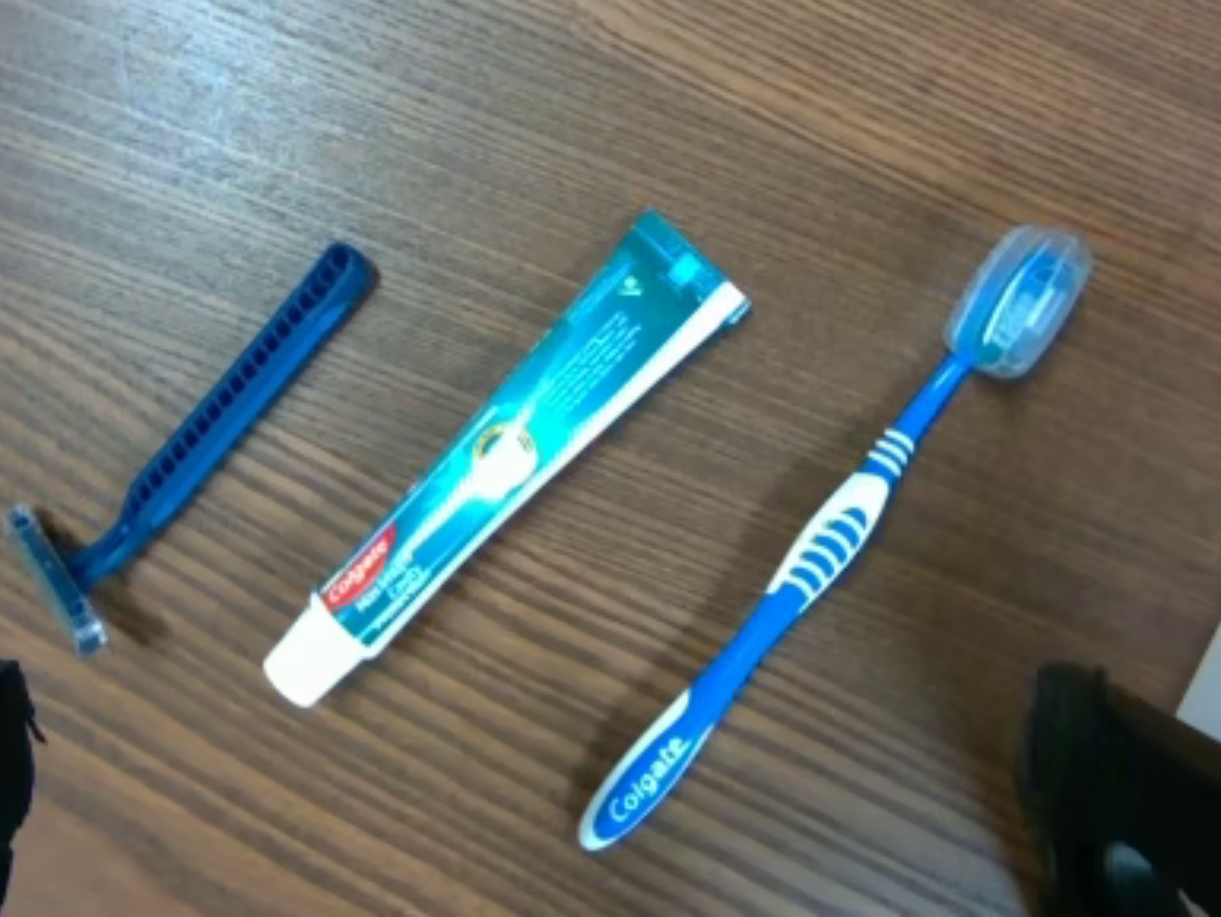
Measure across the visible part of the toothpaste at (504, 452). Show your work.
Physical size ≈ 14.6 cm
Edges: (274, 683), (700, 257)
Size in the image = √((700 - 274)² + (683 - 257)²) = 602 px
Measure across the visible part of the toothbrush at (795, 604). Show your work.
Physical size ≈ 17.6 cm
Edges: (630, 830), (1065, 237)
Size in the image = √((1065 - 630)² + (830 - 237)²) = 735 px
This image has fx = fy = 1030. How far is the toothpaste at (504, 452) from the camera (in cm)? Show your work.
Distance from the camera = focal length · physical size / size in the image = 1030 · 14.6 / 602 = 25.0 cm
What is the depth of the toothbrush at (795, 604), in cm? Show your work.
Distance from the camera = focal length · physical size / size in the image = 1030 · 17.6 / 735 = 24.7 cm
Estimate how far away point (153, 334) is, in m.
0.26
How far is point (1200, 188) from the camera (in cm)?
25.5
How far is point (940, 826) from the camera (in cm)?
26.0
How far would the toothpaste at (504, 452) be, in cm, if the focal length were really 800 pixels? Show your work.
Distance from the camera = focal length · physical size / size in the image = 800 · 14.6 / 602 = 19.4 cm
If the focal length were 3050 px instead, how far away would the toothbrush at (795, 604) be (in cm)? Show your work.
Distance from the camera = focal length · physical size / size in the image = 3050 · 17.6 / 735 = 73.0 cm
